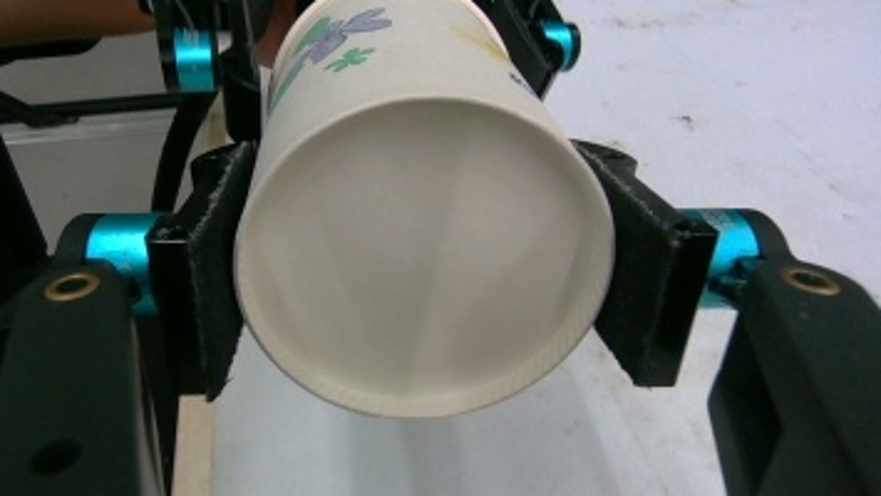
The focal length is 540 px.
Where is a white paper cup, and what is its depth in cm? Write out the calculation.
Pixel: (425, 259)
Opposite edges: (247, 311), (545, 110)
Span in pixels = sqrt((545 - 247)^2 + (311 - 110)^2) = 359 px
Real span: about 5.4 cm
Depth = focal length * real span / span in pixels = 540 * 5.4 / 359 = 8.1 cm
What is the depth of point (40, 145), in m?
1.308
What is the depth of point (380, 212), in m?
0.079
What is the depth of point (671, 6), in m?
0.399
